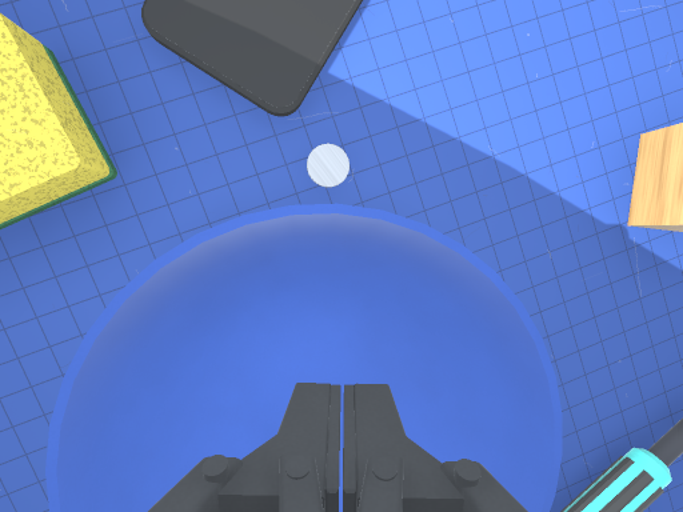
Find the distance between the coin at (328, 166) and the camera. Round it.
Close to 0.17 metres.

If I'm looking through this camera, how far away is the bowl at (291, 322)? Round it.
I'd say 0.17 metres.

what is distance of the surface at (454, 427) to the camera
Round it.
Roughly 0.17 metres from the viewpoint.

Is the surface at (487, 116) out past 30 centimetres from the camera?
nope

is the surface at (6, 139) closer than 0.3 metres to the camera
yep

